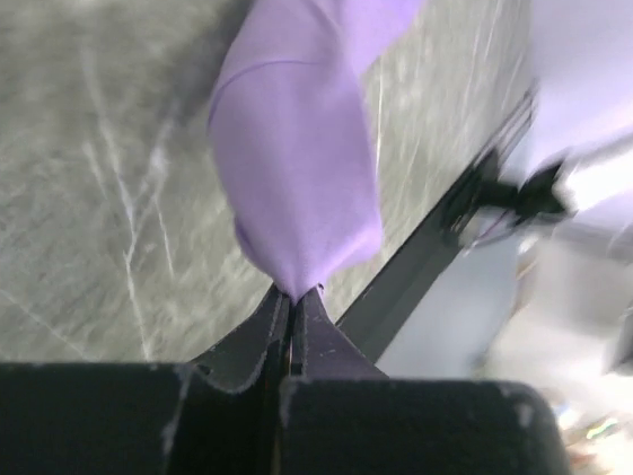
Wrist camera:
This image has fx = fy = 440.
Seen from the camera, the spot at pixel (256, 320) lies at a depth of 10.6 cm.
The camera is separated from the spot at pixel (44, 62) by 21.7 cm.
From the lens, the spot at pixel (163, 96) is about 27.0 cm away.
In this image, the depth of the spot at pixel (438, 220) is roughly 63.2 cm.
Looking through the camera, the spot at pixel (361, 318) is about 53.0 cm away.
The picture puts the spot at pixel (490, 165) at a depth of 72.8 cm.
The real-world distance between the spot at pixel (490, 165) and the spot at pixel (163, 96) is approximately 59.6 cm.
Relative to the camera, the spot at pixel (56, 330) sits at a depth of 25.4 cm.
